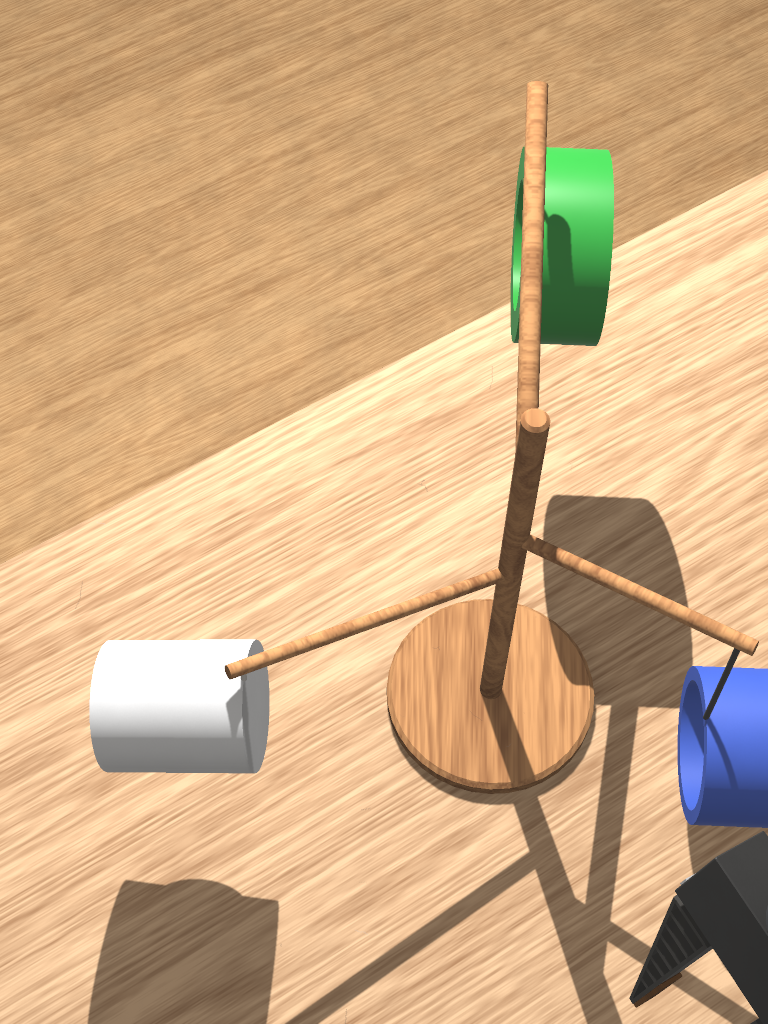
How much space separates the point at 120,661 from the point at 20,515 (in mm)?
1152

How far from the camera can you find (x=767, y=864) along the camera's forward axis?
720 mm

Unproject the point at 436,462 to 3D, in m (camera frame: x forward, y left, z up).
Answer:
(1.140, -0.037, 0.035)

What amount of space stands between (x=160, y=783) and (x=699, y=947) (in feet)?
1.299

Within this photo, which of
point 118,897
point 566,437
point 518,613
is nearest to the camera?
point 118,897

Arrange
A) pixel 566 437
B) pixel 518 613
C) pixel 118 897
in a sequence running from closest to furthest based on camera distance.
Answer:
1. pixel 118 897
2. pixel 518 613
3. pixel 566 437

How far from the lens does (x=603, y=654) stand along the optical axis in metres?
1.064

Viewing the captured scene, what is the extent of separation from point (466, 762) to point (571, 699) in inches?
3.20

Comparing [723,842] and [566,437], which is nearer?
[723,842]

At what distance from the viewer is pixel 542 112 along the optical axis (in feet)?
2.716

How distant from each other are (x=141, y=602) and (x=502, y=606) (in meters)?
0.281

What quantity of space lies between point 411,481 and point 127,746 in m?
0.355

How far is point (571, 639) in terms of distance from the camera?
1.056 meters

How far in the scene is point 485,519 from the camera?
111.6cm

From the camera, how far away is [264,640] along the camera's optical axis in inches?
41.98

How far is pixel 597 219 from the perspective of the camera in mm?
878

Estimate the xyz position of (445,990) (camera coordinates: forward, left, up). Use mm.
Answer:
(950, -36, -284)

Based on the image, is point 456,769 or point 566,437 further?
point 566,437

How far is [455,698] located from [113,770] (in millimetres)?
254

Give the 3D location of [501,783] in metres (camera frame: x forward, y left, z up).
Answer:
(1.002, -0.073, -0.170)

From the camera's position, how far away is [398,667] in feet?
3.419

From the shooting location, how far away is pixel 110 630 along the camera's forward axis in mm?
1069

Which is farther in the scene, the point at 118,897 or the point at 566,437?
the point at 566,437
